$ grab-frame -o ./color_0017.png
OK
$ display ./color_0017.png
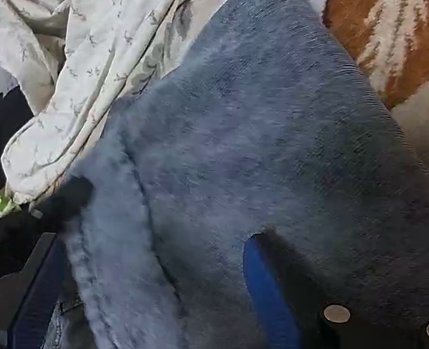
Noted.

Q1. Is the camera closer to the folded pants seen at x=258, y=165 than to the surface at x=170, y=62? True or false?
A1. true

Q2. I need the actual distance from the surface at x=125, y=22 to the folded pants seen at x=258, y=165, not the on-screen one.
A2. about 28.2 cm

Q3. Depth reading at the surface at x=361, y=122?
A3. about 12.0 cm

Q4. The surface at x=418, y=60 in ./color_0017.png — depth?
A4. about 13.7 cm

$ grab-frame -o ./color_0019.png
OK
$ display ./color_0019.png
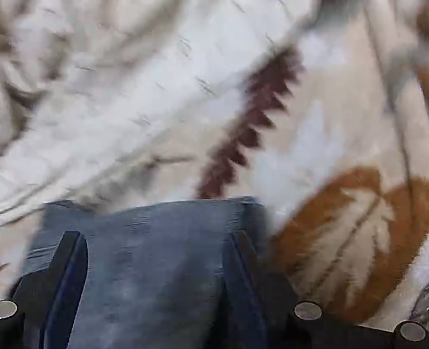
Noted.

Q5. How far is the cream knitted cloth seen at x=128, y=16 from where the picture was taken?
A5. about 42.9 cm

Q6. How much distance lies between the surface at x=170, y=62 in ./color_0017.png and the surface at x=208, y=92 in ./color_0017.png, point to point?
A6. about 14.9 cm

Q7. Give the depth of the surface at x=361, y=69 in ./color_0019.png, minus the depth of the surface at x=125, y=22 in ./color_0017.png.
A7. -5.8 cm

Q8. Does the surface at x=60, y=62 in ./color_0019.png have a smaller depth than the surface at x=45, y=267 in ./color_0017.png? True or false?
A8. false

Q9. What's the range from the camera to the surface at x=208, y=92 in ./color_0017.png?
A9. about 17.0 cm

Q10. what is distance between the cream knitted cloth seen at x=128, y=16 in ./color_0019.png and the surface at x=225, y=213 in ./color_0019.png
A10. about 32.7 cm

